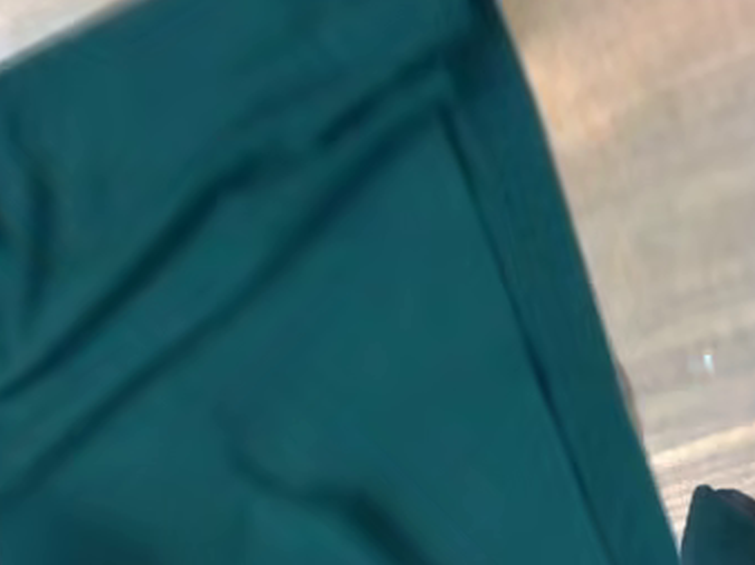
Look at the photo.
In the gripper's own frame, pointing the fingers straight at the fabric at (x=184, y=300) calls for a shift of 0.083 m left and 0.095 m down.
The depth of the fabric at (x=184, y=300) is 0.351 m.
